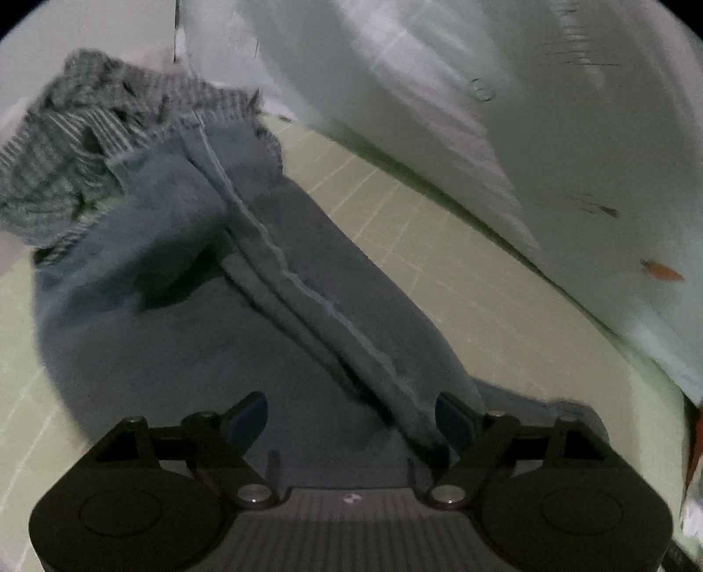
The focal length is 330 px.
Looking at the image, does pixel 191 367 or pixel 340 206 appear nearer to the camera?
pixel 191 367

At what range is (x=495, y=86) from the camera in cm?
27.3

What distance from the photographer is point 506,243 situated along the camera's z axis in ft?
1.379

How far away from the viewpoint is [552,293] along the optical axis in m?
0.402

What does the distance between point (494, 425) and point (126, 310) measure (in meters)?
0.257

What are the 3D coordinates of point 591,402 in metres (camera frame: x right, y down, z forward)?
(0.297, 0.111, 0.321)

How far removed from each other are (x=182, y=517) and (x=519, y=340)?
1.173 feet

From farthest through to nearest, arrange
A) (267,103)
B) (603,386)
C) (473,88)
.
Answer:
(267,103), (603,386), (473,88)

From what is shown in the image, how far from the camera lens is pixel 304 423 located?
8.58 inches

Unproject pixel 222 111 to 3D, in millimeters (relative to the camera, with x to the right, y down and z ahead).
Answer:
(-159, -240, 308)

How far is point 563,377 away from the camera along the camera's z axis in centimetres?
32.6

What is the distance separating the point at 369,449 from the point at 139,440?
173 millimetres

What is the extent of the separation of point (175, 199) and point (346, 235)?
17.0 centimetres

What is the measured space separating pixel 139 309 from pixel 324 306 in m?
0.151

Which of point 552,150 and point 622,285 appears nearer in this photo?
point 552,150

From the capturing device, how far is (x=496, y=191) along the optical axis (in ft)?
1.207

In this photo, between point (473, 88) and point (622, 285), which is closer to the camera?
point (473, 88)

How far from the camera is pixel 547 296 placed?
0.392m

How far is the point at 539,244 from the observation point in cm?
38.9

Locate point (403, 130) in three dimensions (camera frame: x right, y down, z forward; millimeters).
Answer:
(60, -234, 364)

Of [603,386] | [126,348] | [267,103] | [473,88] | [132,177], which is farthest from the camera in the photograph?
[267,103]

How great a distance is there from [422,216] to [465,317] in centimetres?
14.5

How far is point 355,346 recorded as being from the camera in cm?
24.1
